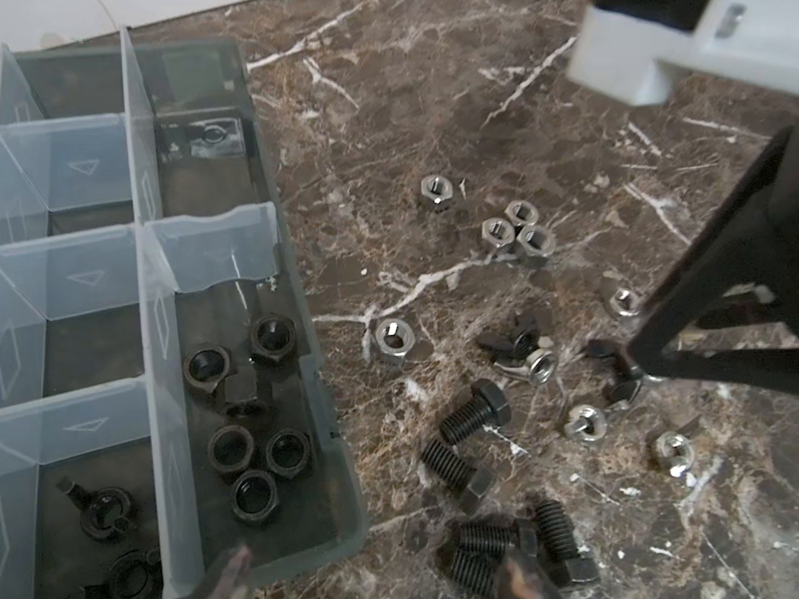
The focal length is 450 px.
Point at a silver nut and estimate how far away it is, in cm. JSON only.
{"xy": [434, 189], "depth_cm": 31.3}
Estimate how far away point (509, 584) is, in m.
0.088
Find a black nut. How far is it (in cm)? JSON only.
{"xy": [255, 498], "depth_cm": 20.2}
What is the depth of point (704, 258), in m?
0.140
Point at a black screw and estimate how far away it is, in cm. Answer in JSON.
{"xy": [487, 409], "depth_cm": 22.4}
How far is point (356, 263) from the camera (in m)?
0.280
